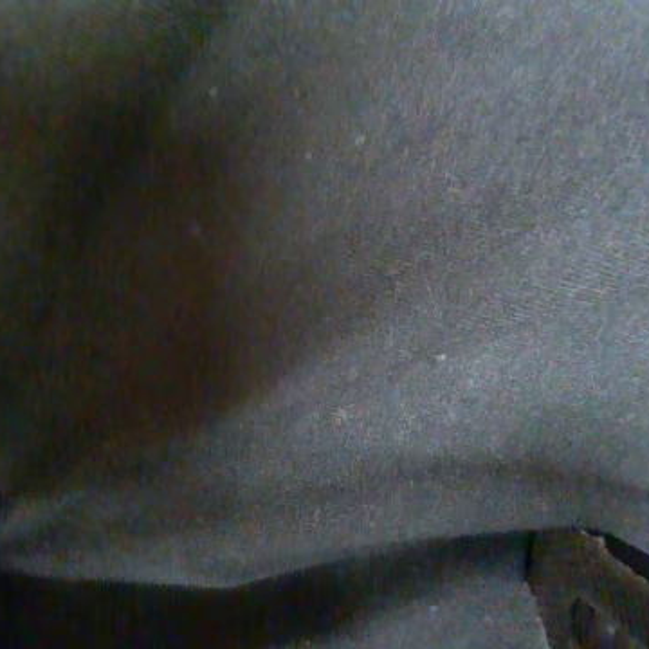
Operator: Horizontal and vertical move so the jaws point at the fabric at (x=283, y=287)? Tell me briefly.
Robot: Shift it 0.5 centimeters right and 3.9 centimeters up.
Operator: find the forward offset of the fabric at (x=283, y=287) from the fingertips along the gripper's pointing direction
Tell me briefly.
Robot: 0.9 centimeters more.
